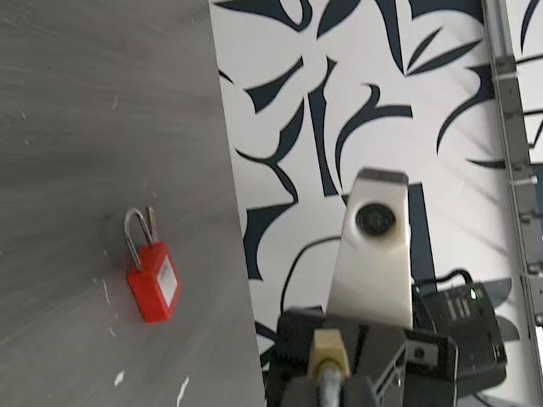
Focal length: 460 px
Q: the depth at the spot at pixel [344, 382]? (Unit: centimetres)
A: 9.2 centimeters
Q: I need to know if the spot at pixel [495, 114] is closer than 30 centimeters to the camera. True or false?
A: False
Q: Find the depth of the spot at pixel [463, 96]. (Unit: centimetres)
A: 69.9 centimeters
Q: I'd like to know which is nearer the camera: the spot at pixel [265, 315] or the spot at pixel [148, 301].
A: The spot at pixel [148, 301]
